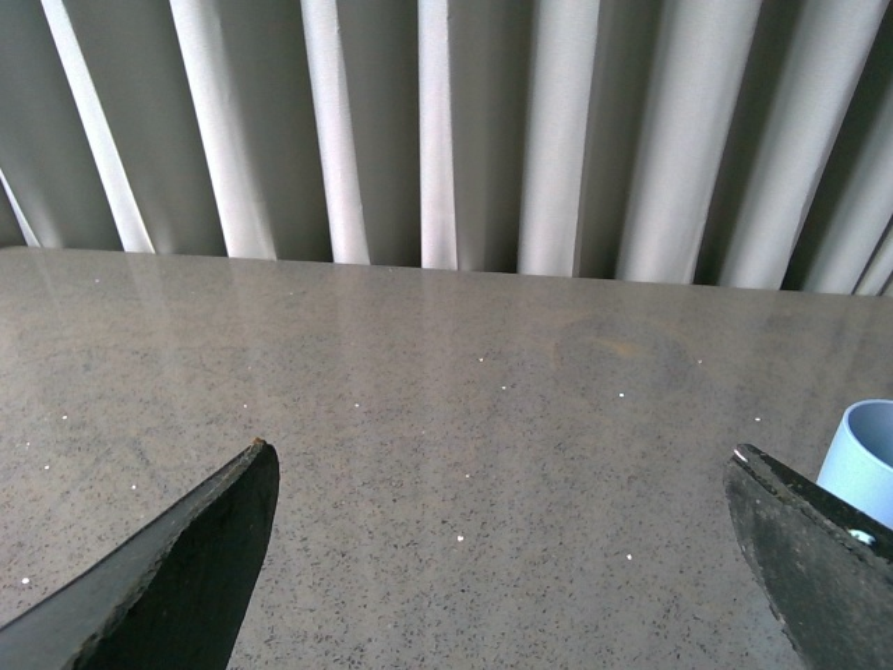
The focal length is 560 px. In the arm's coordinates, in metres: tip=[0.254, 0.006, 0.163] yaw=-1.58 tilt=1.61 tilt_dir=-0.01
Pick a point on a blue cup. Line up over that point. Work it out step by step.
Blue cup: at (857, 468)
Going straight down, the gripper lands: below the picture
Offset right in the picture ~ 0.228 m
Offset up in the picture ~ 0.162 m
Picture right, in the arm's axes = (cos(yaw), sin(yaw)) = (cos(-1.58), sin(-1.58)) = (-0.009, -1.000)
Picture up, in the arm's axes = (-sin(yaw), cos(yaw)) = (1.000, -0.009)
Move = offset right * picture right + offset up * picture up = 0.228 * (-0.009, -1.000) + 0.162 * (1.000, -0.009) = (0.160, -0.229) m
Target = tip + move = (0.254, 0.006) + (0.160, -0.229) = (0.414, -0.223) m
Distance to move = sqrt(0.160**2 + (-0.229)**2) = 0.279 m
Lined up before moving (within 0.02 m)? 0.279 >= 0.02, so no
